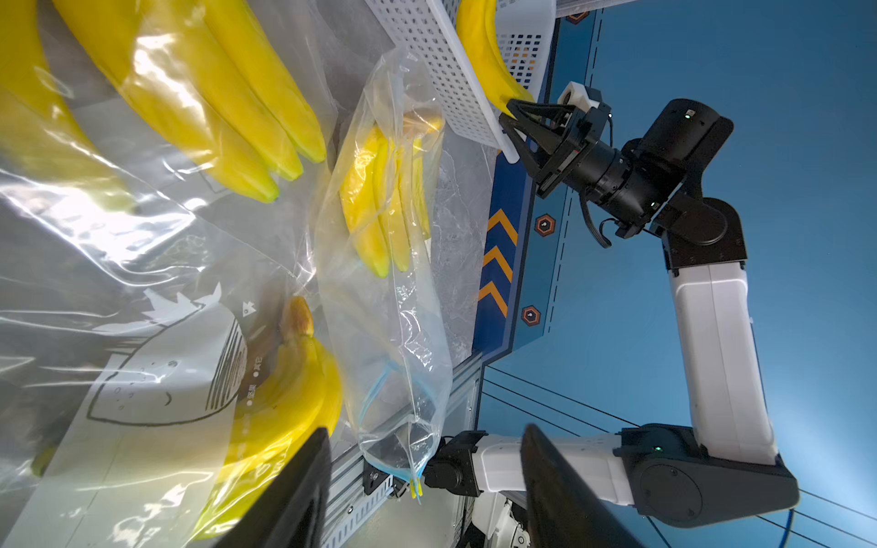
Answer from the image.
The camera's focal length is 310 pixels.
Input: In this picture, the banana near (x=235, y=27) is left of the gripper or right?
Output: Pretty sure it's left.
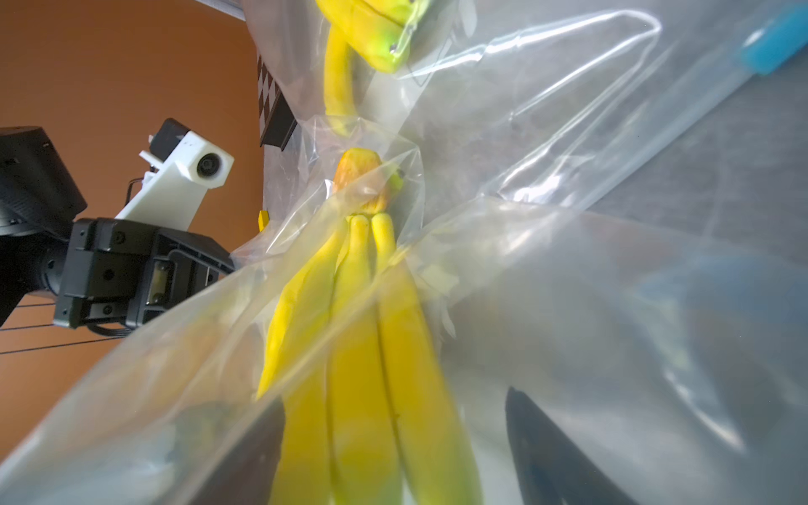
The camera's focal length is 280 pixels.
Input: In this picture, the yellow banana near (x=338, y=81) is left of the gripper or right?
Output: Pretty sure it's left.
